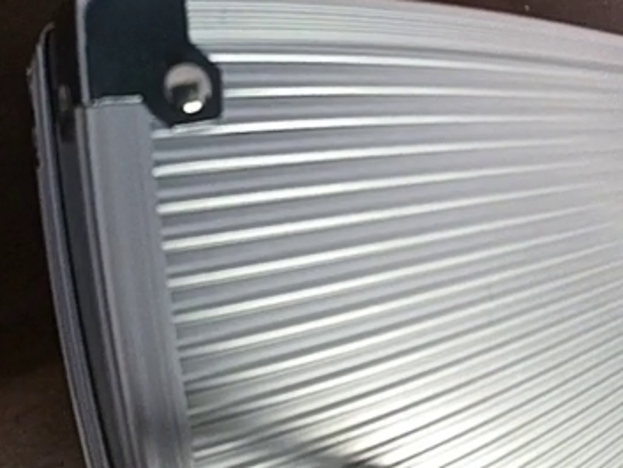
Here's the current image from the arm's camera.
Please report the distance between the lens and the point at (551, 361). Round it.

About 12 centimeters.

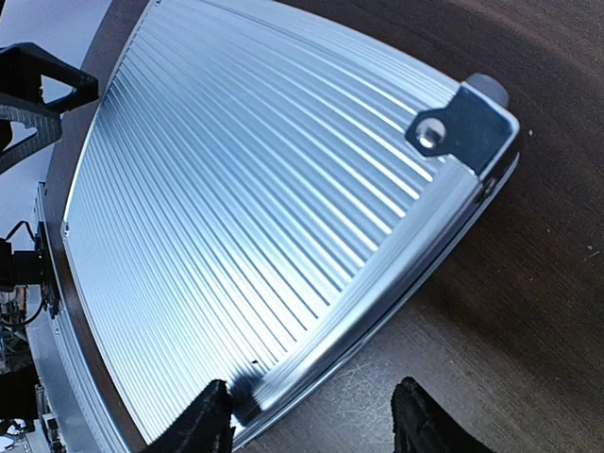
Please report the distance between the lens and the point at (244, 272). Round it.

About 9 centimeters.

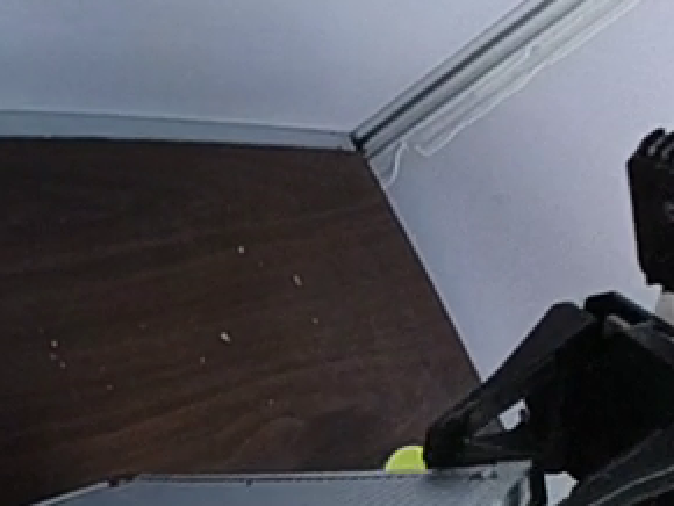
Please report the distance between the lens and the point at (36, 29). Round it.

About 42 centimeters.

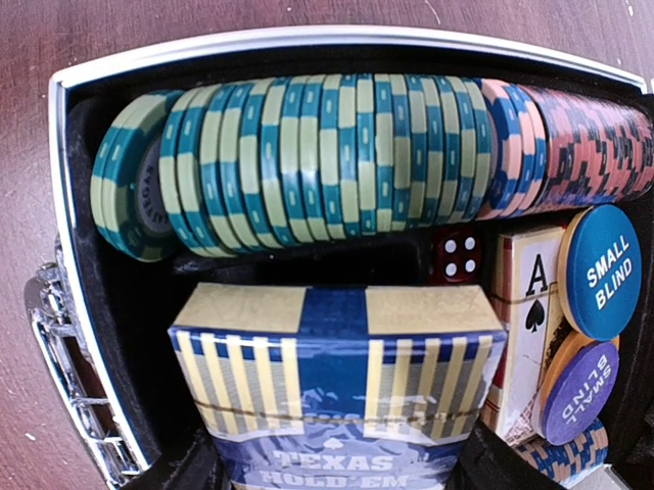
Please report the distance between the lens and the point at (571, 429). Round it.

About 10 centimeters.

